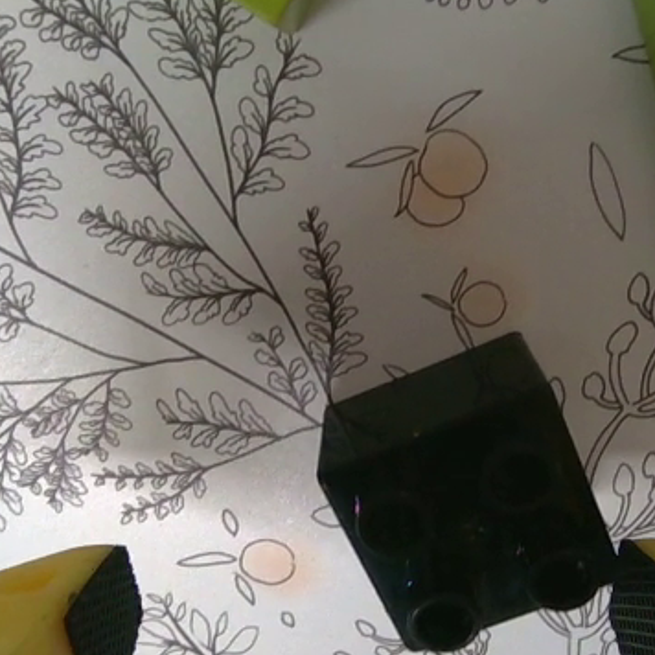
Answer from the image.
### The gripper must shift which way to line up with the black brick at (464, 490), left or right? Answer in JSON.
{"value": "right"}

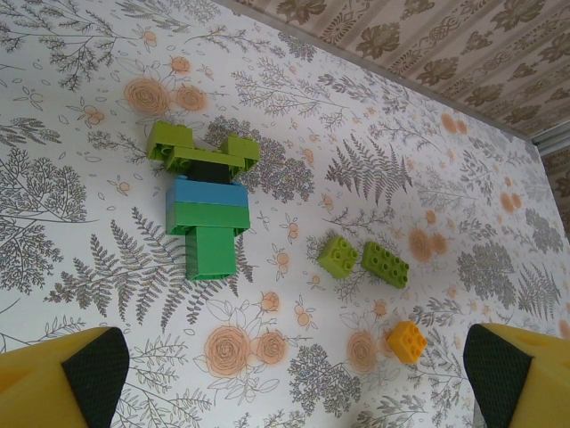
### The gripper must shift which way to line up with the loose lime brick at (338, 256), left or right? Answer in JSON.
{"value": "right"}

